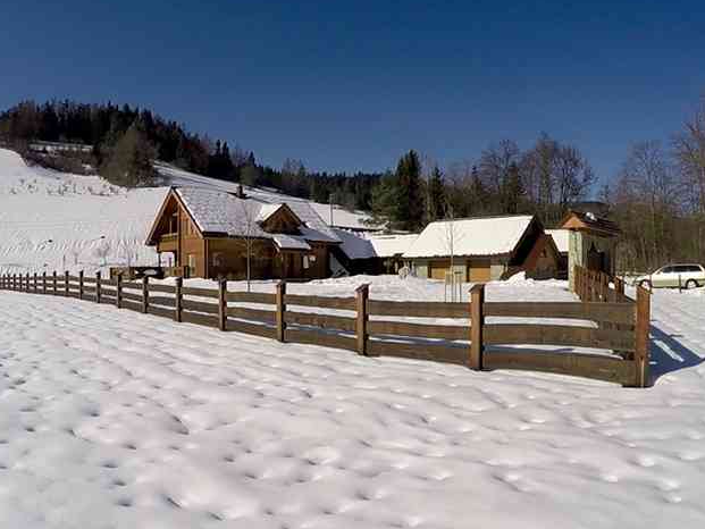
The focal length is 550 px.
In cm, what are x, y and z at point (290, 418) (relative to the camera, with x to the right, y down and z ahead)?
(-58, 141, 493)

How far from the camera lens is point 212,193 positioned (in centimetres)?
3870

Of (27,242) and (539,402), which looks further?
(27,242)

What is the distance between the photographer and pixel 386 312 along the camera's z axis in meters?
7.58

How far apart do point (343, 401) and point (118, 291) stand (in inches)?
473

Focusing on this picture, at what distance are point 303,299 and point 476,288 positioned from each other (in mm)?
3156

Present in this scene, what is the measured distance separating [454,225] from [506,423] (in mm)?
35071

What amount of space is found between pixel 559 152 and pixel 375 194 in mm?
21533

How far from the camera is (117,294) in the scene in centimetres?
1561

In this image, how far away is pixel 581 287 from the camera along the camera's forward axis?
56.7 ft

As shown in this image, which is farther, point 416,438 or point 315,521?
point 416,438

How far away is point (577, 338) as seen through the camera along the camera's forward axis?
6430 millimetres

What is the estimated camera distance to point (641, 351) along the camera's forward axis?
20.8 feet

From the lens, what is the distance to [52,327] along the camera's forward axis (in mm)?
10910

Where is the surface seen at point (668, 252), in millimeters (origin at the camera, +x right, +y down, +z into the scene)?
(27416, -969, 50796)

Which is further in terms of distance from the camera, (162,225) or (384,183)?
(384,183)

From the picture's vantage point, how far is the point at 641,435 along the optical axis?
185 inches

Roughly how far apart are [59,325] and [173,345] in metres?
4.22

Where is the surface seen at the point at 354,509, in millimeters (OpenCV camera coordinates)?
(10, 1485, 3274)

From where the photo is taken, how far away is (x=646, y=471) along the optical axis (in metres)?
3.91

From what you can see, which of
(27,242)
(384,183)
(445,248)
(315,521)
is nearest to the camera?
(315,521)

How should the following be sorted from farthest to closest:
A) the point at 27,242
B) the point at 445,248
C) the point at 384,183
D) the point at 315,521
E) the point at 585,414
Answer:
the point at 384,183, the point at 27,242, the point at 445,248, the point at 585,414, the point at 315,521

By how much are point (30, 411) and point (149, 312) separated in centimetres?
918
